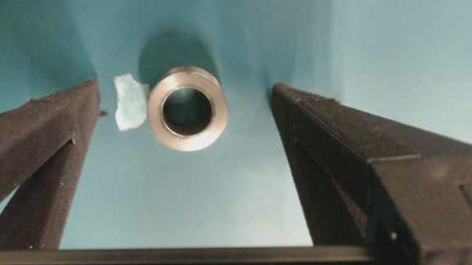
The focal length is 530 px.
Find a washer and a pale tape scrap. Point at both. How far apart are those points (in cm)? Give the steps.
Washer: pixel (187, 108), depth: about 16.9 cm
Pale tape scrap: pixel (129, 101), depth: about 16.9 cm
Offset in the image plane: about 1.9 cm
Depth offset = 16.9 - 16.9 = 0.0 cm
Total distance = sqrt(offset in the image plane^2 + depth offset^2) = sqrt(1.9^2 + 0.0^2) = 1.9 cm
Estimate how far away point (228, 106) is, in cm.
17.1
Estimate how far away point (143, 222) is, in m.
0.177
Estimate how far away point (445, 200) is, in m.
0.078
